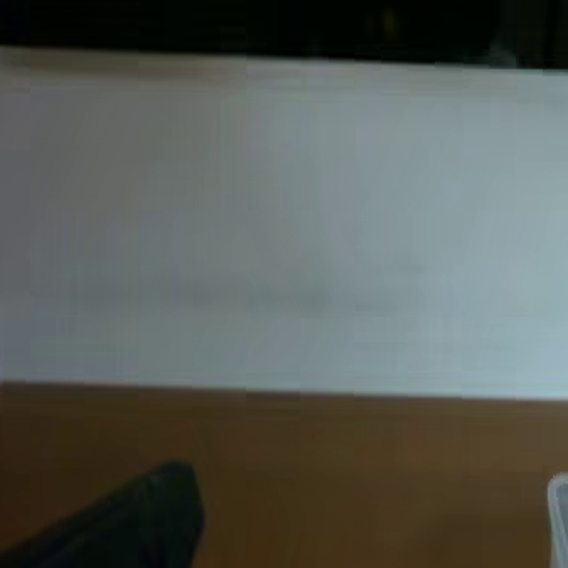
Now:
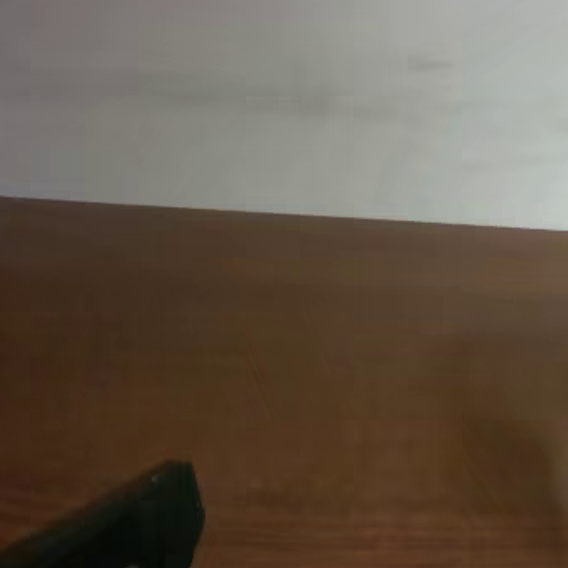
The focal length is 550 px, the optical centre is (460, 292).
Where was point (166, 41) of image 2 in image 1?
[182, 250]
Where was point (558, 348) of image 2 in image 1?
[530, 530]
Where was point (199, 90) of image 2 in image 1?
[208, 288]
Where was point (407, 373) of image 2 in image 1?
[391, 564]
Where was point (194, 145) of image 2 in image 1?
[200, 334]
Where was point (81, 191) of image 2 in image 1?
[91, 375]
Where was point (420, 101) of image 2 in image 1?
[402, 294]
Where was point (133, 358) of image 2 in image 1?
hidden
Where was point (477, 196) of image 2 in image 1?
[455, 372]
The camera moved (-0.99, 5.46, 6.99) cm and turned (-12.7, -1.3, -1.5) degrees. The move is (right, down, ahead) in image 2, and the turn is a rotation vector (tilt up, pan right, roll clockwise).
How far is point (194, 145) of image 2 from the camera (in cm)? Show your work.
Match in image 1: (200, 334)
Lens distortion: small
With the camera's turn undone = (200, 334) rotated by (12.7, 1.3, 1.5) degrees = (213, 205)
Disparity in y = 205 - 145 = 60 px
Pixels from centre = 205 - 292 = -87 px
Depth = (focal length * move down - pixels from centre * move ahead) / disparity = (550 * 5.46 - (-87) * 6.99) / 60 = (3003 - (-608.13)) / 60 = 3611.13 / 60 = 60.2 cm
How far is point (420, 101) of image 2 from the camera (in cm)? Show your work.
Match in image 1: (402, 294)
Lens distortion: small
With the camera's turn undone = (402, 294) rotated by (12.7, 1.3, 1.5) degrees = (415, 169)
Disparity in y = 169 - 101 = 68 px
Pixels from centre = 169 - 292 = -123 px
Depth = (focal length * move down - pixels from centre * move ahead) / disparity = (550 * 5.46 - (-123) * 6.99) / 68 = (3003 - (-859.77)) / 68 = 3862.77 / 68 = 56.8 cm
